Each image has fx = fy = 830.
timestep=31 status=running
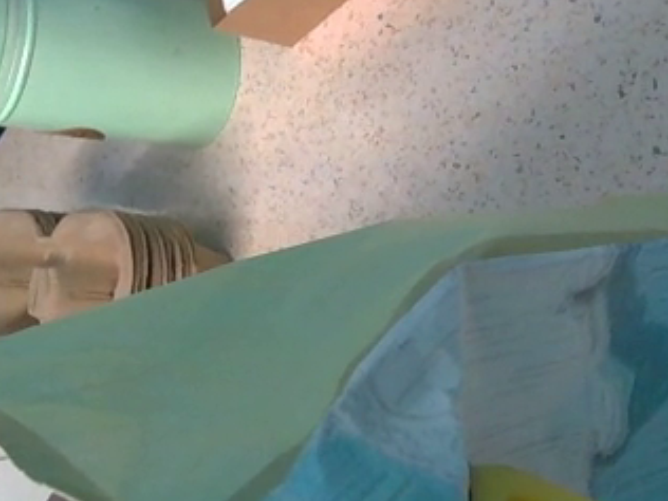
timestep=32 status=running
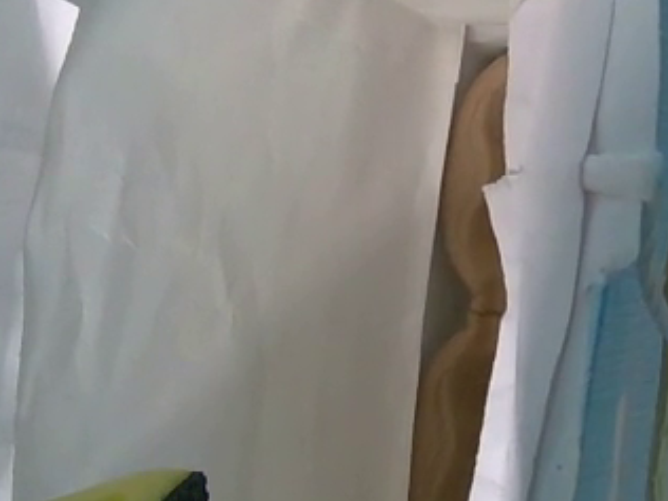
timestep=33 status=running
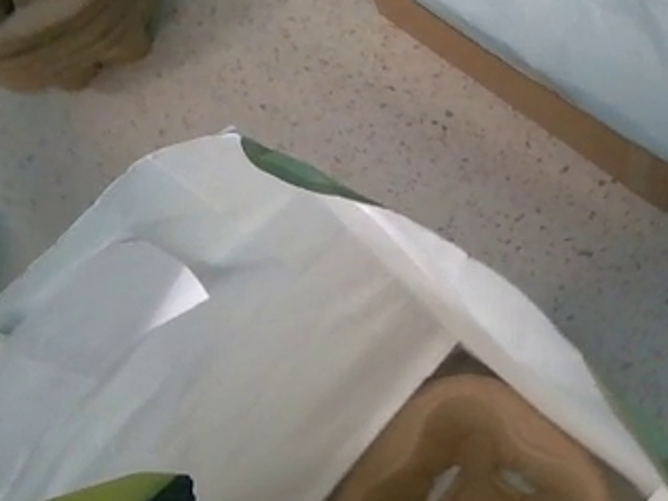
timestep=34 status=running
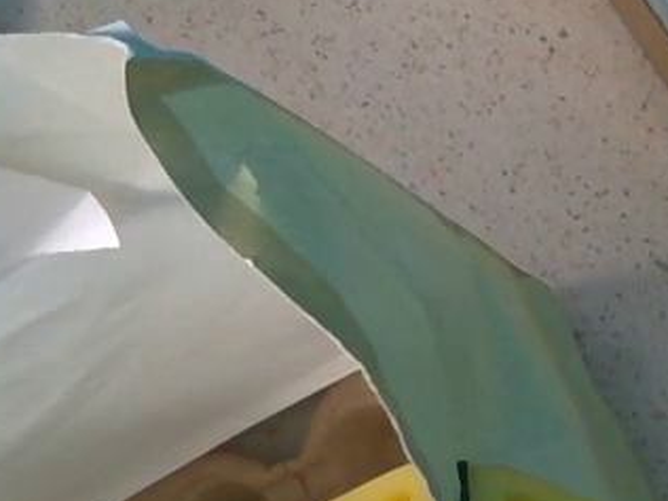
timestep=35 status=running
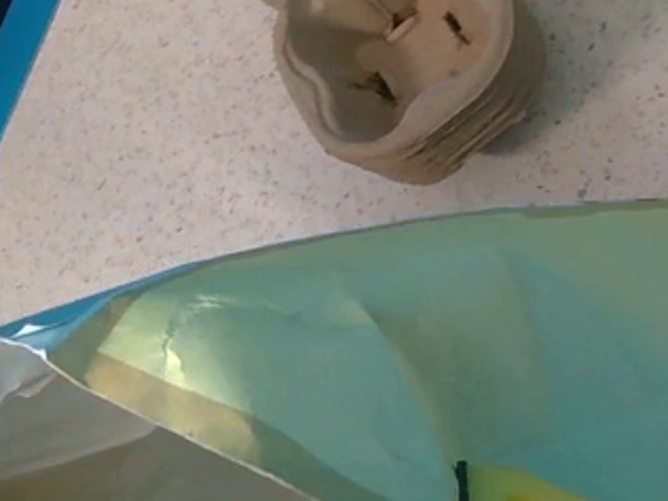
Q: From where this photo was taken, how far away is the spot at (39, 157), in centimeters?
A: 64.5
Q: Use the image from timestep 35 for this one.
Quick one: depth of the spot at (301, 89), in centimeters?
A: 37.4
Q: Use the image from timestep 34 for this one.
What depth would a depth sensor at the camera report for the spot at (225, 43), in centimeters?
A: 39.8
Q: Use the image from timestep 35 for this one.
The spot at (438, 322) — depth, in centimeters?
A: 11.1
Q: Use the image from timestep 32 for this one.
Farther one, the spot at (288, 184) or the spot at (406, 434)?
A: spot at (406, 434)
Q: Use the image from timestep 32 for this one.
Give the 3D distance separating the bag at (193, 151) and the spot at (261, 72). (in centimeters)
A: 3.2
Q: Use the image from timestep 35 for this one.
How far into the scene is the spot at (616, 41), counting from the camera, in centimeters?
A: 38.5
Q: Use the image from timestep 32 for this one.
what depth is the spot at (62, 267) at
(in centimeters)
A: 20.6
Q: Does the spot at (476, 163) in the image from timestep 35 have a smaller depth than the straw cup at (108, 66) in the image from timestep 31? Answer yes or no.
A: Yes.
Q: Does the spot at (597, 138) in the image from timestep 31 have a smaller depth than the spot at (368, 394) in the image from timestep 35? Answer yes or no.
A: No.
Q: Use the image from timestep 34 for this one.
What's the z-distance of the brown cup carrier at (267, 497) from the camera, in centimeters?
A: 34.1
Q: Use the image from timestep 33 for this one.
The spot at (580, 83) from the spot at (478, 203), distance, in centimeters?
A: 8.4
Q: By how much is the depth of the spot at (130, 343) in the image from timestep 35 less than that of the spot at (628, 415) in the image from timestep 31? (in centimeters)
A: 2.4
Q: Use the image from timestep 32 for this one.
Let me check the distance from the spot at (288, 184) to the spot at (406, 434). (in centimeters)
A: 13.0
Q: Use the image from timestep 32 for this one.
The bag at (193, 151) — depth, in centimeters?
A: 22.9
